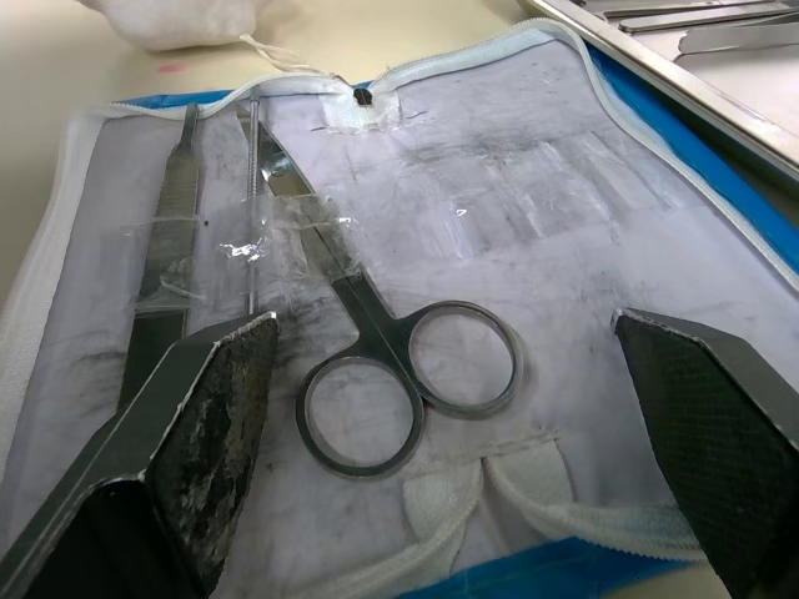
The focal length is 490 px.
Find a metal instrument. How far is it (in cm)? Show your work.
Location: (383, 342)
Edges: (341, 351), (522, 357)
Apparent span = √((522 − 341)² + (357 − 351)²) = 181 px
Physical span ≈ 3.8 cm
Distance = focal length × physical span ÷ apparent span = 490 × 3.8 ÷ 181 = 10.3 cm
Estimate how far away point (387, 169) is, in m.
0.139
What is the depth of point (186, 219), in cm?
12.7
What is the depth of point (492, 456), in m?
0.089
